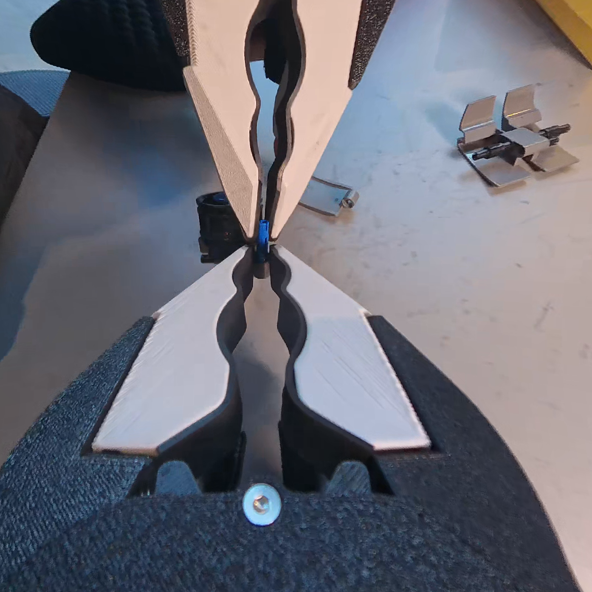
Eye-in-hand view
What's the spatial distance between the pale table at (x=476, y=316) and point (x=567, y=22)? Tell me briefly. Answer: Just about 26.2 cm.
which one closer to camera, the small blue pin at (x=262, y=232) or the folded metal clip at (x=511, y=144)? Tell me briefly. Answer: The small blue pin is nearer.
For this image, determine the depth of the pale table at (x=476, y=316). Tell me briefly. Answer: It's 18.1 cm away.
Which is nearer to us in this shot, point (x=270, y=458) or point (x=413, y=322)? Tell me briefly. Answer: The nearer one is point (x=270, y=458).
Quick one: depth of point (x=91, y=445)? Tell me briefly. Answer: About 6.2 cm.
